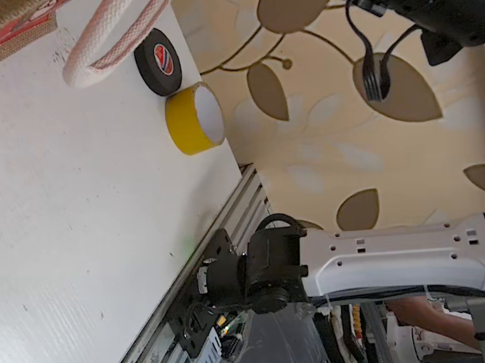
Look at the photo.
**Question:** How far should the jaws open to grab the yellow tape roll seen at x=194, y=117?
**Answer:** 8.6 cm

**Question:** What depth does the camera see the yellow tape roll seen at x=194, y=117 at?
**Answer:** 58.0 cm

